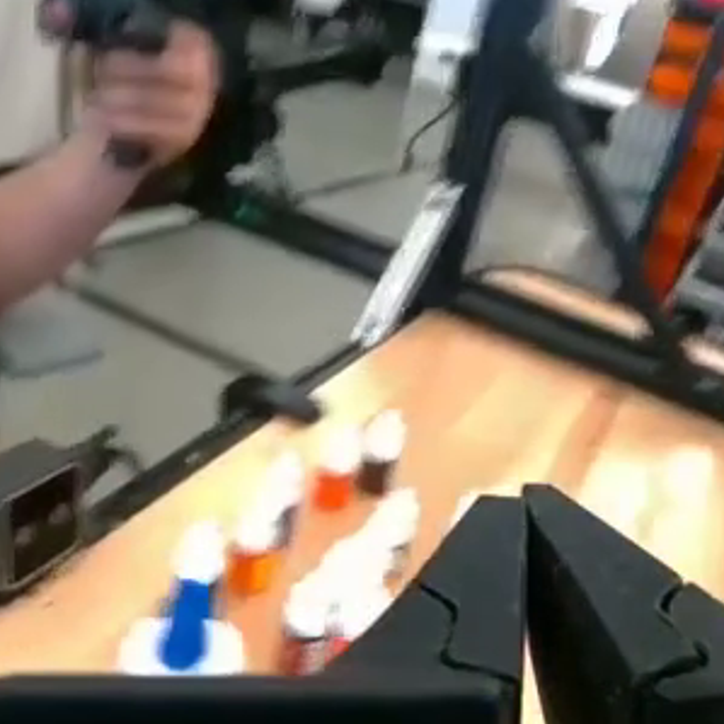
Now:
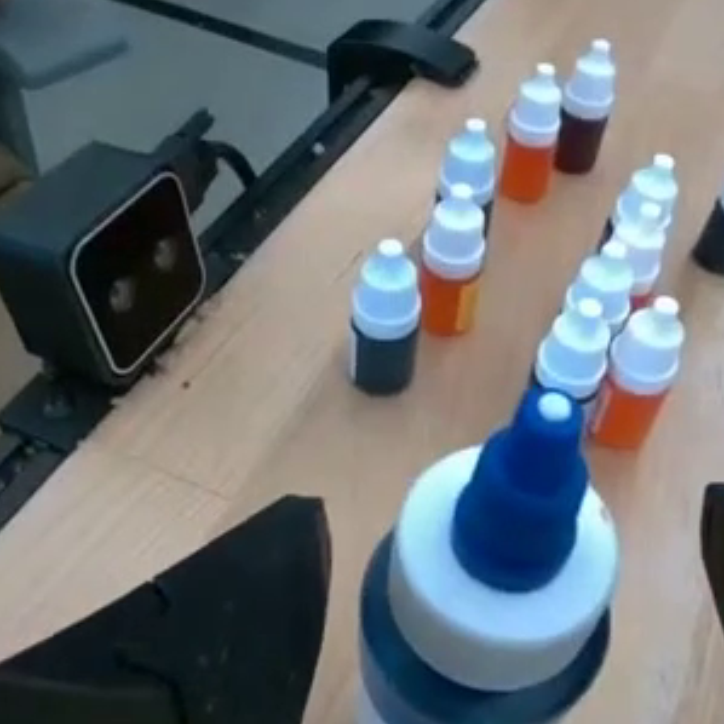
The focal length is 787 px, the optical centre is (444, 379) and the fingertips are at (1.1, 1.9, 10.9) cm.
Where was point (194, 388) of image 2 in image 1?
[55, 606]
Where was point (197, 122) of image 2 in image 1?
[103, 434]
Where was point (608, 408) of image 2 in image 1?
[333, 649]
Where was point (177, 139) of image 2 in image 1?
[86, 443]
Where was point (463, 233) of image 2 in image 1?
[266, 524]
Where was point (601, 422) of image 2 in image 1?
[329, 660]
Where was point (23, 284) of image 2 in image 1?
out of view
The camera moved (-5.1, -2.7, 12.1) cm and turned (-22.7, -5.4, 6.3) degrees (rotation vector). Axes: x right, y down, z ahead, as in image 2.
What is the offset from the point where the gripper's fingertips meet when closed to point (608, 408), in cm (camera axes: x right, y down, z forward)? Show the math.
Match in image 1: (333, 649)
Lens distortion: small
With the camera's turn undone = (333, 649) rotated by (22.7, 5.4, -6.3) degrees = (424, 333)
Shift in x = 424 − 608 = -184 px
Pixels from centre = 424 − 444 = -20 px
Depth = (focal length × move right − pixels from centre × move ahead) / shift = (787 × (-5.1) − (-20) × 12.1) / (-184) = (-4013.7 − (-242)) / (-184) = -3771.7 / (-184) = 20.5 cm
Right of the camera = (x − centre x) × depth / focal length = (608 − 444) × 20.5 / 787 = 4.3 cm
Down from the camera = (y − centre y) × depth / focal length = (408 − 379) × 20.5 / 787 = 0.8 cm
From the fingertips = (right, down, depth) − fingertips = (4.3, 0.8, 20.5) − (1.1, 1.9, 10.9) = (3.2, -1.1, 9.6) cm
Would closing now pinch that exact spot? no
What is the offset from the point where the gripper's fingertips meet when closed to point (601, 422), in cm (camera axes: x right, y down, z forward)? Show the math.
Match in image 1: (329, 660)
Lens distortion: small
With the camera's turn undone = (329, 660) rotated by (22.7, 5.4, -6.3) degrees = (422, 343)
Shift in x = 422 − 601 = -179 px
Pixels from centre = 422 − 444 = -22 px
Depth = (focal length × move right − pixels from centre × move ahead) / shift = (787 × (-5.1) − (-22) × 12.1) / (-179) = (-4013.7 − (-266.2)) / (-179) = -3747.5 / (-179) = 20.9 cm
Right of the camera = (x − centre x) × depth / focal length = (601 − 444) × 20.9 / 787 = 4.2 cm
Down from the camera = (y − centre y) × depth / focal length = (422 − 379) × 20.9 / 787 = 1.1 cm
From the fingertips = (right, down, depth) − fingertips = (4.2, 1.1, 20.9) − (1.1, 1.9, 10.9) = (3.1, -0.8, 10.0) cm
Would closing now pinch that exact spot? no
